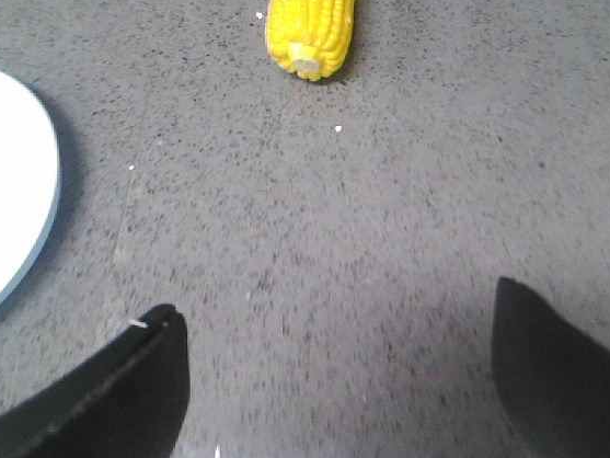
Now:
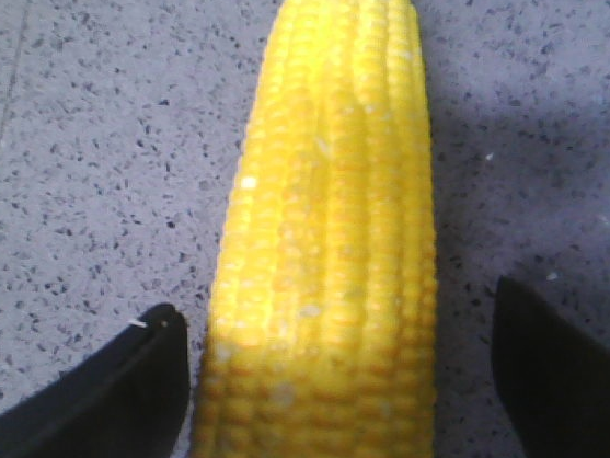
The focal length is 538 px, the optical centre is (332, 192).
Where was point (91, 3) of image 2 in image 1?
out of view
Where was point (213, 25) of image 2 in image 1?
out of view
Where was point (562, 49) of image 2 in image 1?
out of view
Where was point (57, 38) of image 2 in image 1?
out of view
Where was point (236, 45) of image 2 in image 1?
out of view
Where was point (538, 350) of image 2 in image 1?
on the gripper
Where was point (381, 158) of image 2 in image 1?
out of view
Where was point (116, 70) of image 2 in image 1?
out of view
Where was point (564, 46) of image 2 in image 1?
out of view
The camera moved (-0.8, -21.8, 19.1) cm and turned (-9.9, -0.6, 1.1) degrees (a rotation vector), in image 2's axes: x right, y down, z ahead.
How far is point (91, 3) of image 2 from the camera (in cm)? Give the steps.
In image 1: out of view, so can't triangulate
Estimated depth ≈ 18.0 cm
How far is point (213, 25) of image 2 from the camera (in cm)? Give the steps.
In image 1: out of view, so can't triangulate
Estimated depth ≈ 17.5 cm
